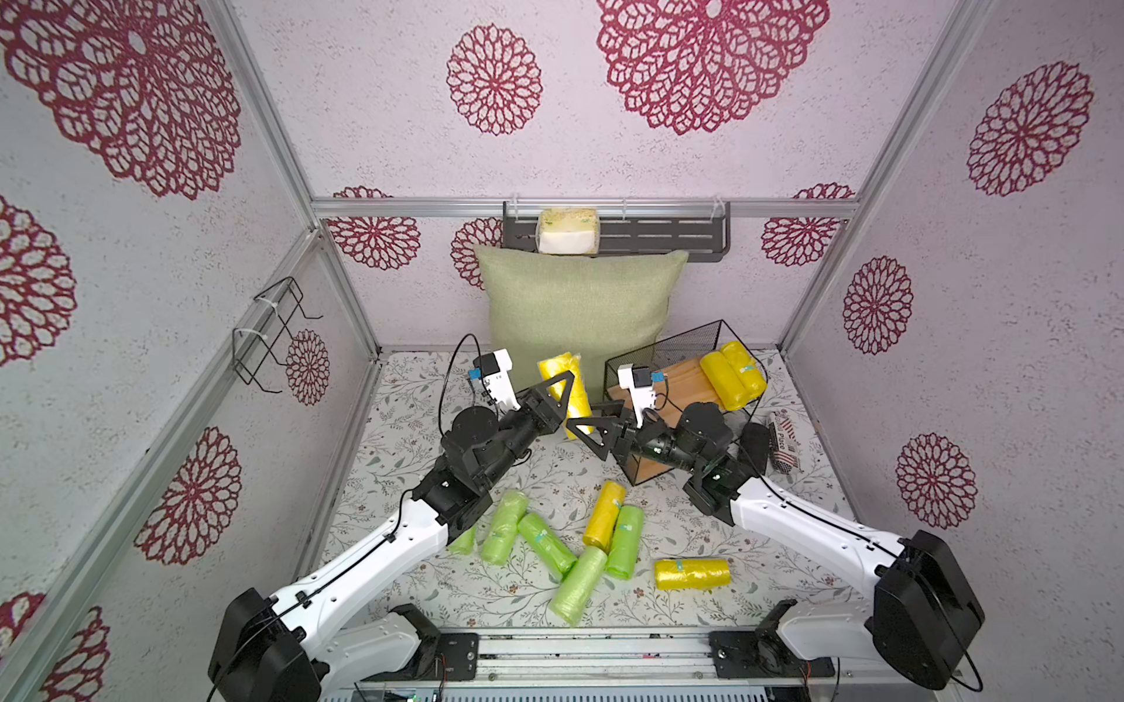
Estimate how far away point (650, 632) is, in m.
0.791
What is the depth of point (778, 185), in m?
0.931
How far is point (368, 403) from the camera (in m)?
1.135
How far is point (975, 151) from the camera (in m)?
0.709
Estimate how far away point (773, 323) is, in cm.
122.8
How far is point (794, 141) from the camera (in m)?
0.864
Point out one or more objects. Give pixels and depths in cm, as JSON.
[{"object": "yellow roll", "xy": [677, 574], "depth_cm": 80.8}, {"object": "yellow roll upright", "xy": [608, 498], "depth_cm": 90.9}, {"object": "green roll", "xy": [627, 530], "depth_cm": 86.4}, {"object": "green roll front", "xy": [574, 594], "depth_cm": 79.6}, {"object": "green roll middle diagonal", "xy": [541, 539], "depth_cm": 84.2}, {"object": "white yellow sponge pack", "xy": [561, 231], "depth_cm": 92.1}]
